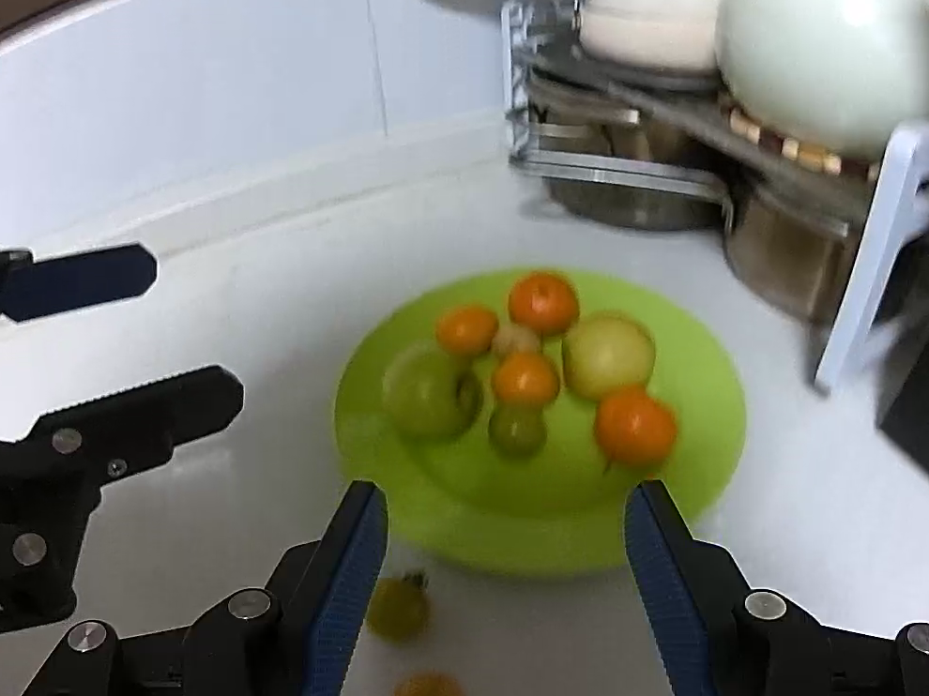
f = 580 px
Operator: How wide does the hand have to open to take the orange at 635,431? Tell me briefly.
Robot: Something like 3.9 cm.
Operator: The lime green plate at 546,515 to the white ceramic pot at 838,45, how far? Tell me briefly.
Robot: About 26.7 cm, straight-line.
